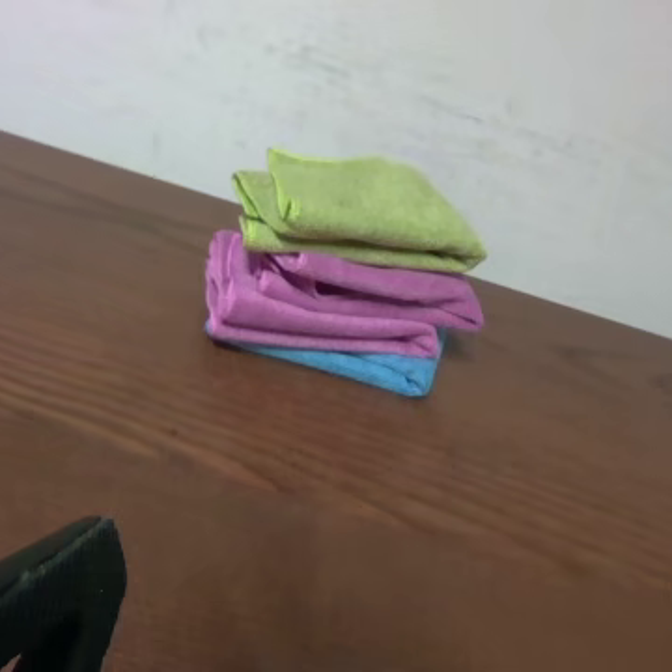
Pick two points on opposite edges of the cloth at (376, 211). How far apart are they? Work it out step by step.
True size ≈ 15.2 cm
Opposite edges: (239, 199), (464, 219)
Size in pixels = √((464 − 239)² + (219 − 199)²) = 226 px
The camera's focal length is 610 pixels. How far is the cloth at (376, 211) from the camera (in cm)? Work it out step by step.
Depth = focal length × true size / size in pixels = 610 × 15.2 / 226 = 41.0 cm
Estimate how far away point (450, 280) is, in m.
0.41
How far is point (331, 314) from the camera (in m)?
0.39
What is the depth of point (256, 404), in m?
0.36
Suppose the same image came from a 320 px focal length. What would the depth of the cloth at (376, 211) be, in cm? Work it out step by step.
Depth = focal length × true size / size in pixels = 320 × 15.2 / 226 = 21.5 cm
